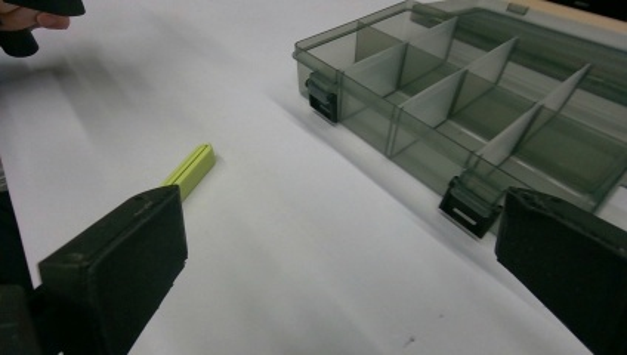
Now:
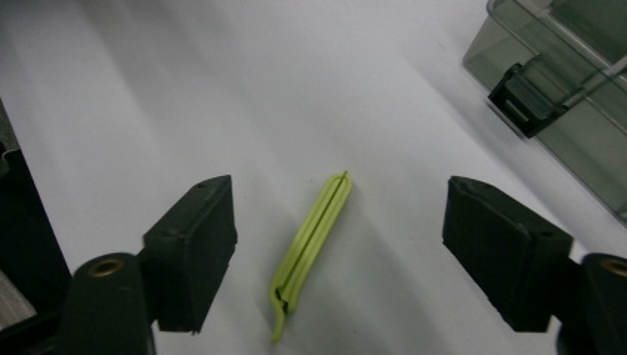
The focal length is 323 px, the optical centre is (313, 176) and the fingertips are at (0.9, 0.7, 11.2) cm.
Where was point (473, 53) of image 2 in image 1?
[301, 85]
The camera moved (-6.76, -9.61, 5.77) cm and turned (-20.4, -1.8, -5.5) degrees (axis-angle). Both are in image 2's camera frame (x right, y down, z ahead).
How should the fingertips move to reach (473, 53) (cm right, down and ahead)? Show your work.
In image 1: (301, 85)
Lens distortion: small
Corrected for the turn = (301, 85) rotated by (20.4, 1.8, 5.5) degrees = (327, -60)
Disparity in x = 327 − 473 = -146 px
Pixels from centre = 327 − 313 = 14 px
Depth = (focal length × move right − pixels from centre × move ahead) / disparity = (323 × (-6.76) − 14 × 5.77) / (-146) = (-2183.48 − 80.78) / (-146) = -2264.26 / (-146) = 15.5 cm
Right of the camera ≈ 7.8 cm
Down from the camera ≈ -6.0 cm
From the fingertips = (right, down, depth) − fingertips = (7.8, -6.0, 15.5) − (0.9, 0.7, 11.2) = (6.9, -6.7, 4.3) cm
If I closed now, would that point be between the fingertips? no
